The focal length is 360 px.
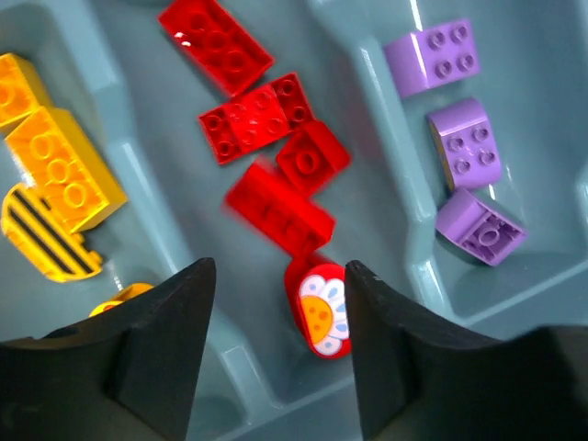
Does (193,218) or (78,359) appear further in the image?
(193,218)

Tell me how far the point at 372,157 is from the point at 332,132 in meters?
0.03

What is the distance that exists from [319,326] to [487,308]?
0.350ft

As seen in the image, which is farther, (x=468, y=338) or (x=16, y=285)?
(x=16, y=285)

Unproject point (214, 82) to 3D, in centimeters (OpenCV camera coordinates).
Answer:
(-4.5, -8.5, 21.1)

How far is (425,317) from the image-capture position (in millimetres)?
87

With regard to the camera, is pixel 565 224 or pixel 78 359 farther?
pixel 565 224

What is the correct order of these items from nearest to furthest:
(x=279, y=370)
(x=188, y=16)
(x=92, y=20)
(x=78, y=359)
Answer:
(x=78, y=359) → (x=92, y=20) → (x=188, y=16) → (x=279, y=370)

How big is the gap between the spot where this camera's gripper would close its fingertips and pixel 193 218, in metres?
0.06

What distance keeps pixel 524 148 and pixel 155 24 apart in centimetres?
24.7

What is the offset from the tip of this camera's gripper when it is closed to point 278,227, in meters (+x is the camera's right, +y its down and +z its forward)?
(-0.002, -0.016, 0.072)

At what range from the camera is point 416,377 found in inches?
2.48

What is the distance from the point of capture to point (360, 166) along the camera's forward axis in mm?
205

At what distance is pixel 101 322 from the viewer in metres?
0.08

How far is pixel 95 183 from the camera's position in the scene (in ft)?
0.63

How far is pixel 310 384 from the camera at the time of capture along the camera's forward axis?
22.0cm

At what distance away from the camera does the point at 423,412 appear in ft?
0.21

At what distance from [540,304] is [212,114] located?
0.23 metres

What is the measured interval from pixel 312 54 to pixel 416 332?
172 millimetres

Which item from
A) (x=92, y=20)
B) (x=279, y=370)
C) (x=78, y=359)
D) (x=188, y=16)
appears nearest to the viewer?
(x=78, y=359)

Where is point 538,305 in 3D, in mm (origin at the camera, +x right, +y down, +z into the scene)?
(148, 47, 212)

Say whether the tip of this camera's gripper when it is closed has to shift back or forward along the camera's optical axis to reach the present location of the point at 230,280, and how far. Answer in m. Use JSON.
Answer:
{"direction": "forward", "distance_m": 0.054}

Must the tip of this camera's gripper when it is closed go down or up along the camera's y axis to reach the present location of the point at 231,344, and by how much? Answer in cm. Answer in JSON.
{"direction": "down", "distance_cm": 4.7}

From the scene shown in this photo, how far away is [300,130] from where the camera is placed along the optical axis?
206mm

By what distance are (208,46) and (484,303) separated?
0.23 meters

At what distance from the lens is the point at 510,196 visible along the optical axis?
25.3cm

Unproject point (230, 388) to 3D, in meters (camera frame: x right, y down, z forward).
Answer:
(-0.039, 0.104, 0.228)
